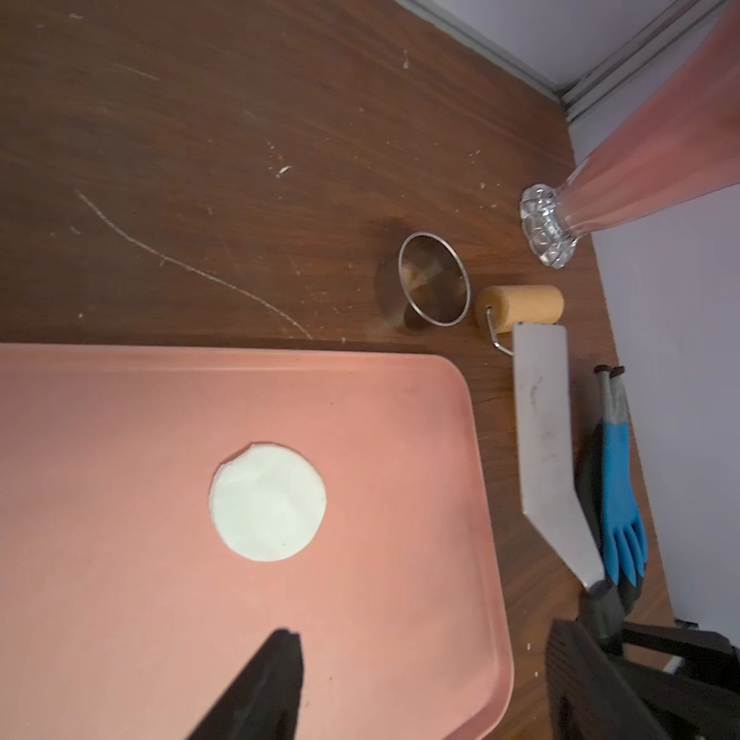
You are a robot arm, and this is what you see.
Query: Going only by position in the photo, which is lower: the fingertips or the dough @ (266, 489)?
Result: The fingertips are lower in the photo.
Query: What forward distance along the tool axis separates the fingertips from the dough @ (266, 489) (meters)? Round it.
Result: The dough @ (266, 489): 0.13 meters.
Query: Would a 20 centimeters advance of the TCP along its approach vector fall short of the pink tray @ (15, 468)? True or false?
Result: false
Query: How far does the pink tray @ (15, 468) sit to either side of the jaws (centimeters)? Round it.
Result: Estimate: 17 centimeters to the left.
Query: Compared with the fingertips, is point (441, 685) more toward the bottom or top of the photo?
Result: Point (441, 685) is closer to the bottom edge than the fingertips.
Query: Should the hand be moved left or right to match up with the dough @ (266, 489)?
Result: That's left.
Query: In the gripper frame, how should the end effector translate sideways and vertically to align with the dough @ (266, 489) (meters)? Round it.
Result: Go 0.08 meters to the left and 0.07 meters down.
